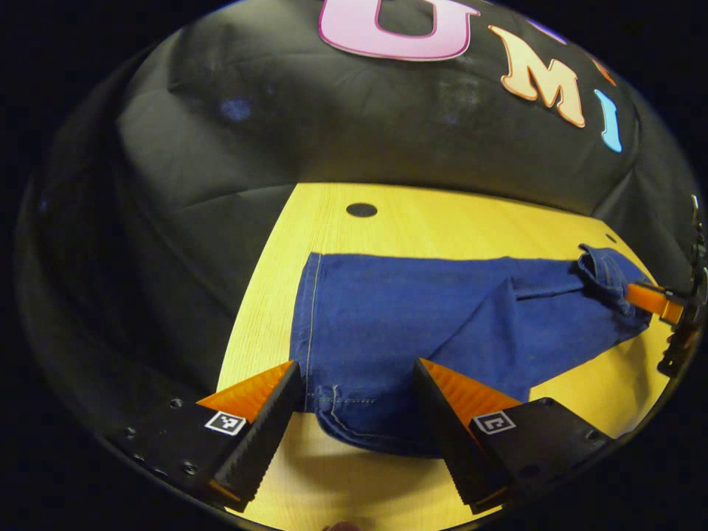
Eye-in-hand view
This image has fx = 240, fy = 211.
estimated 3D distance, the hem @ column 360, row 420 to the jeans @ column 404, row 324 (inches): 4.2
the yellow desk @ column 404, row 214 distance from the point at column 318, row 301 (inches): 10.2
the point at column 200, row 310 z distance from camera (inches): 22.5
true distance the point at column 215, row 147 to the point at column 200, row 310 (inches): 19.5
